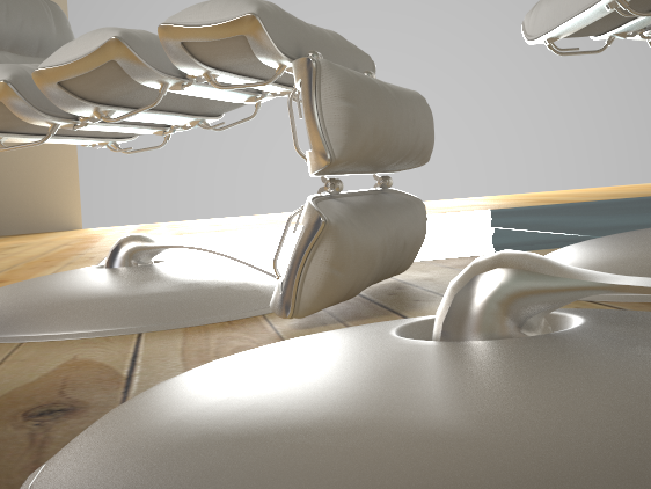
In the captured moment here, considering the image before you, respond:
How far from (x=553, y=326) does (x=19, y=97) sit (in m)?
0.82

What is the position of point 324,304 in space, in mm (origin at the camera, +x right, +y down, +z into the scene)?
(0, 66, 1167)

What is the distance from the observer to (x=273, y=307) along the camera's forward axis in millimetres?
1169

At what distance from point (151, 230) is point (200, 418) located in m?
4.98

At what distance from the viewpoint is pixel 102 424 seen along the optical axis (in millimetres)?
598

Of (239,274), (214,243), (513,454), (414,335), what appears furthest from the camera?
(214,243)

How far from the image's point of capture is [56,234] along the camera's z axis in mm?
5979

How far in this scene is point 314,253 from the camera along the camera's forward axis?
113cm

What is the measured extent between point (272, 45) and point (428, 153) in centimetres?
47

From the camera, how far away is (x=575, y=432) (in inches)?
17.0

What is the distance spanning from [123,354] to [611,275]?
62 centimetres

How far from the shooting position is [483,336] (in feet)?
1.91

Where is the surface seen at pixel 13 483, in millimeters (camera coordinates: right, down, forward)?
(-179, 136, 611)

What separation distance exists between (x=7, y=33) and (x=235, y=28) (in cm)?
59

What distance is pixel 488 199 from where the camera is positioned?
6.23 meters

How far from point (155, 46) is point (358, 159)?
297 millimetres

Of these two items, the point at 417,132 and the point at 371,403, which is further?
the point at 417,132

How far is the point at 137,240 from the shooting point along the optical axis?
1.47 m

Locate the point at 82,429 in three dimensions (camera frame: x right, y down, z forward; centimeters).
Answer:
(-17, 13, 74)

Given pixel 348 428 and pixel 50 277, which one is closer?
pixel 348 428

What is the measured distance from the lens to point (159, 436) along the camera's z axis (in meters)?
0.52

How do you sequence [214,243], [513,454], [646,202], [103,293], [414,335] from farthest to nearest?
[646,202] → [214,243] → [103,293] → [414,335] → [513,454]
